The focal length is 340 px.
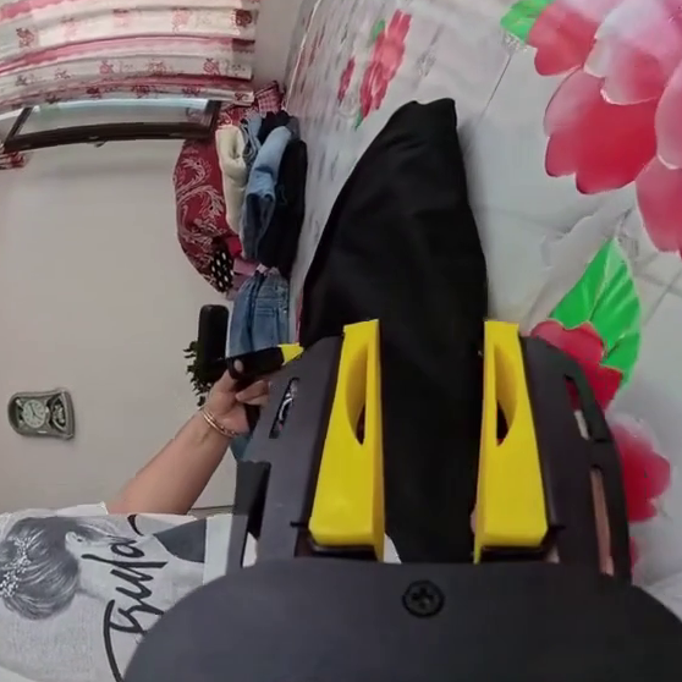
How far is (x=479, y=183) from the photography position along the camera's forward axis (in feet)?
0.560

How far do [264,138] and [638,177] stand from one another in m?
1.138

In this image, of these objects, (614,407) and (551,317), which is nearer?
(614,407)

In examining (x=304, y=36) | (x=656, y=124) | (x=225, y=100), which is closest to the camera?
(x=656, y=124)

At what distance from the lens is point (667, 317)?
0.245 ft

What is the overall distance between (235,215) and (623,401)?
4.062 feet

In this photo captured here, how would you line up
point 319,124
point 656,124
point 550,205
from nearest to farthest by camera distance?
point 656,124 < point 550,205 < point 319,124

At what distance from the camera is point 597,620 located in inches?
1.27

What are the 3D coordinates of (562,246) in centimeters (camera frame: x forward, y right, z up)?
(11.8, 8.9, 4.0)

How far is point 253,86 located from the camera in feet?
5.759

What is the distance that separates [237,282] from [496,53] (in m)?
1.929

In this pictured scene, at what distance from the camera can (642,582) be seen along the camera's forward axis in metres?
0.072

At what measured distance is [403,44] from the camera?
268mm

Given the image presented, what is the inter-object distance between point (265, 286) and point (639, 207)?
3.553ft

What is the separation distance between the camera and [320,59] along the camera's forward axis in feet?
2.519

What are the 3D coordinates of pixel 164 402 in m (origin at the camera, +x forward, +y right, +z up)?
(2.137, -1.174, -0.394)

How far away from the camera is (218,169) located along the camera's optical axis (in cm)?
177.7

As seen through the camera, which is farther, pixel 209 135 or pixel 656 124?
pixel 209 135

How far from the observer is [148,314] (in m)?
2.144

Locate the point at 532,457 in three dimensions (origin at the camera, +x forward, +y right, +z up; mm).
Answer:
(66, 41, -26)

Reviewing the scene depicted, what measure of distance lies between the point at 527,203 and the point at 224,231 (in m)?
1.873

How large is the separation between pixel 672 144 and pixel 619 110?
2.9 cm
